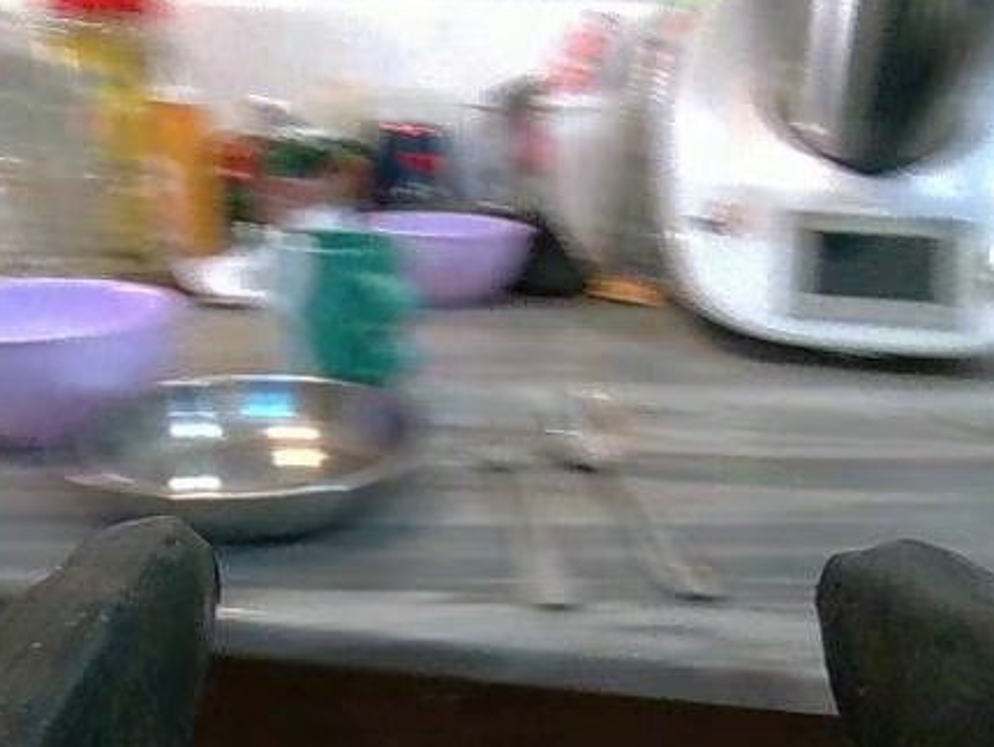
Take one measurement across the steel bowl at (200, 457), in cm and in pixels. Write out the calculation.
True size ≈ 15.3 cm
Endpoints: (77, 457), (414, 457)
Size in the image = 414 - 77 = 337 px
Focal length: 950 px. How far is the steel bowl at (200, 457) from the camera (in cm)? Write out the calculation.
Depth = focal length × true size / size in the image = 950 × 15.3 / 337 = 43.1 cm
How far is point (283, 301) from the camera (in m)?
0.483
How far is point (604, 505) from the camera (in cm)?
43.2
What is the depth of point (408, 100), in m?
0.906
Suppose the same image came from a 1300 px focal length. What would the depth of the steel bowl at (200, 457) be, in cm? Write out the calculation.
Depth = focal length × true size / size in the image = 1300 × 15.3 / 337 = 59.0 cm
